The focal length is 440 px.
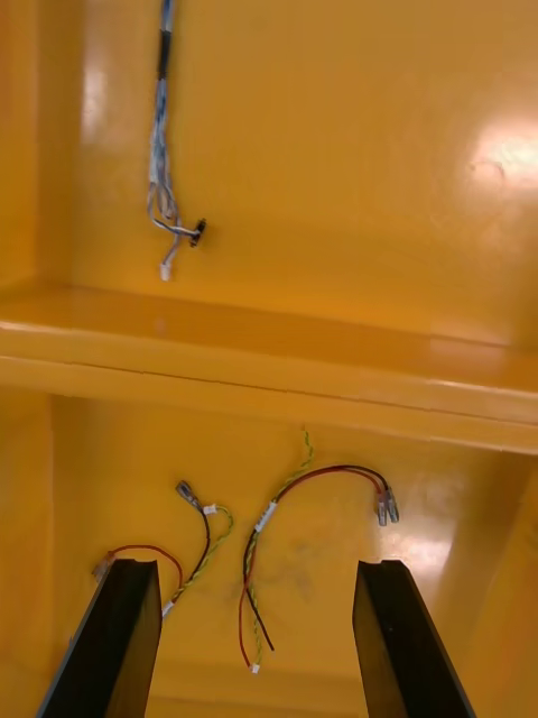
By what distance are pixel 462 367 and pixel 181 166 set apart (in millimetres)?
166

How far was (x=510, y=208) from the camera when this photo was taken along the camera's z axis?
22.6 centimetres

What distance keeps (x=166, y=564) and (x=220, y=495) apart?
0.066 meters

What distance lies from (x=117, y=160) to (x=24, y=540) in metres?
0.218

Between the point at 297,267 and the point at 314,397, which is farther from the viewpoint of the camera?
the point at 297,267

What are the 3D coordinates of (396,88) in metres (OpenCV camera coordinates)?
(0.065, -0.129, 0.208)

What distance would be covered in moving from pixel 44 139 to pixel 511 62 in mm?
226

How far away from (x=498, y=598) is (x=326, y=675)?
0.448 ft

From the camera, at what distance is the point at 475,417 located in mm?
191

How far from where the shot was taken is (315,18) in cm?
19.9

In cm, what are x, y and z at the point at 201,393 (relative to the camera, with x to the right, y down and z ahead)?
(-2.5, 1.4, 18.7)

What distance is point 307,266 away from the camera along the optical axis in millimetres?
233

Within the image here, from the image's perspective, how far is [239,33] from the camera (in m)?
0.201

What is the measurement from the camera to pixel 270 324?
22.4 centimetres

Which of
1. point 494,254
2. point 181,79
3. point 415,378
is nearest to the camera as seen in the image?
point 415,378

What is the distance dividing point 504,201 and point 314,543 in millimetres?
229

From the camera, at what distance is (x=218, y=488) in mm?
274

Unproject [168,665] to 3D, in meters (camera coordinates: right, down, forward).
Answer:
(-0.067, 0.225, 0.321)

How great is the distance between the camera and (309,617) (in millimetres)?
307

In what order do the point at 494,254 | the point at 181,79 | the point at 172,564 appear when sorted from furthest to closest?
the point at 172,564
the point at 494,254
the point at 181,79

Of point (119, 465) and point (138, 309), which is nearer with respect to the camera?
point (138, 309)

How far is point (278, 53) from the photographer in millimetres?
203
